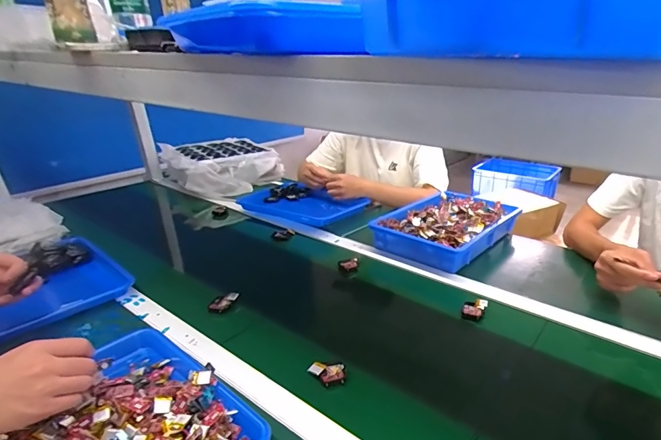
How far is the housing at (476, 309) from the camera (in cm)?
73.0
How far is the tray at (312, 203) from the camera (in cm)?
121.7
